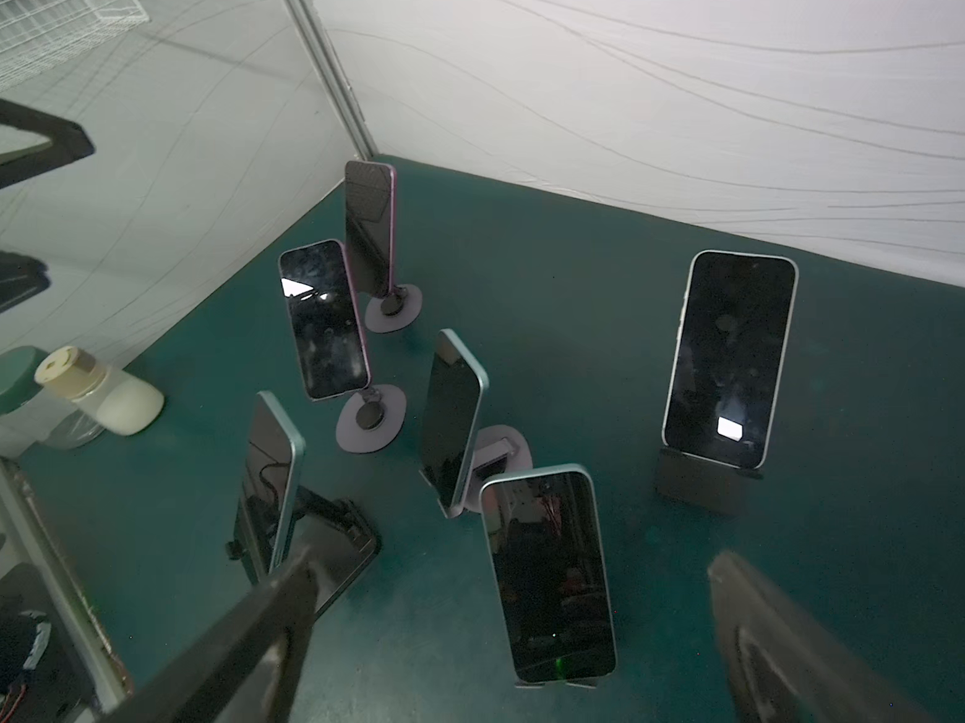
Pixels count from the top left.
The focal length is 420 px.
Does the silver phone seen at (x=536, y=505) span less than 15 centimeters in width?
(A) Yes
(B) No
A
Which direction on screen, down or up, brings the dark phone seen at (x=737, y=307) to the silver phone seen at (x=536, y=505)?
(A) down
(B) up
A
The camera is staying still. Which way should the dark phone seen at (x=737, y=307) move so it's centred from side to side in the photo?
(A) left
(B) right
A
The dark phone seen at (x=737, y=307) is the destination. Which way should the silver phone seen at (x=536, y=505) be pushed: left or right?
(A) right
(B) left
A
